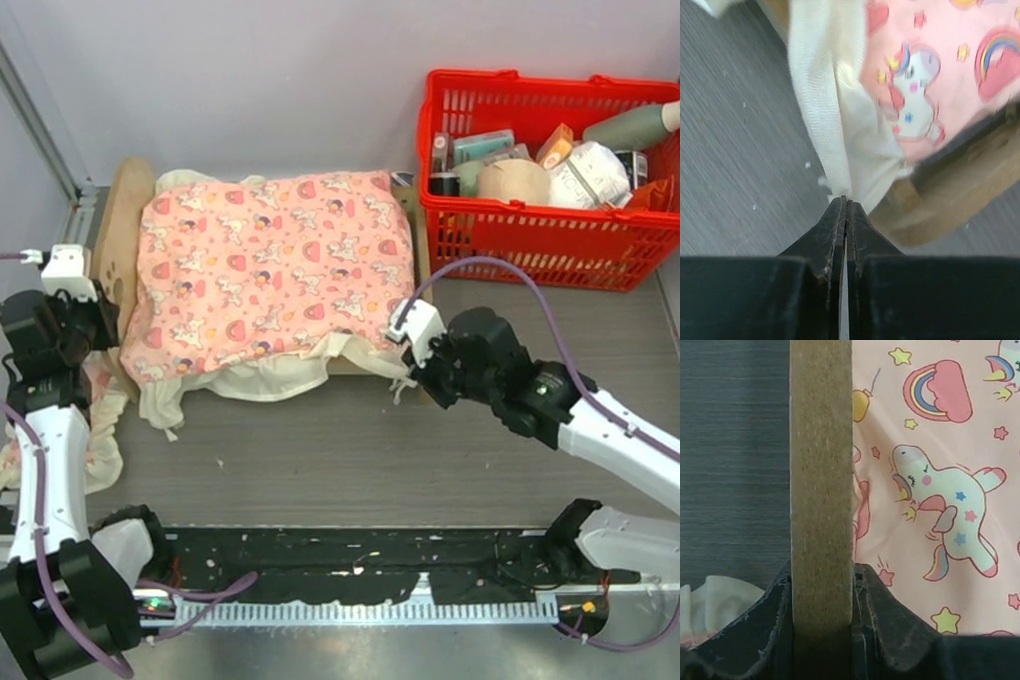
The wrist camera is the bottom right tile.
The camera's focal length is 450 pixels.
Query: If you measured straight from pixel column 737, row 545 to the arched plywood headboard located at column 820, row 420 with a ruler, what would you get? Reply in plain English.
Result: The real-world distance between pixel column 737, row 545 and the arched plywood headboard located at column 820, row 420 is approximately 273 mm.
Query: What's the depth to pixel column 741, row 369? Reply in plain English.
Result: The z-distance from the camera to pixel column 741, row 369 is 389 mm.
Query: Pixel column 687, row 470 nearer to the lens than pixel column 774, row 663? Yes or no?
Result: No.
Query: Given 200 mm, is the arched plywood headboard located at column 820, row 420 nearer the camera than that? Yes or no?
Result: Yes.
Query: For my depth test, please say which of pixel column 737, row 545 and pixel column 878, row 493 is the farther object. Reply in plain English.
Result: Of pixel column 737, row 545 and pixel column 878, row 493, the one farther from the camera is pixel column 737, row 545.
